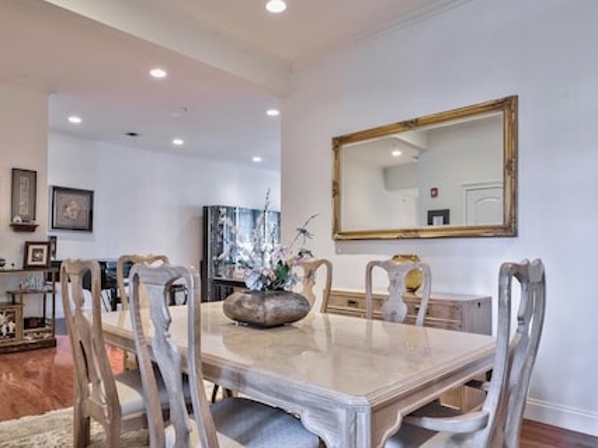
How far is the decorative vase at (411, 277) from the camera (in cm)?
325.8
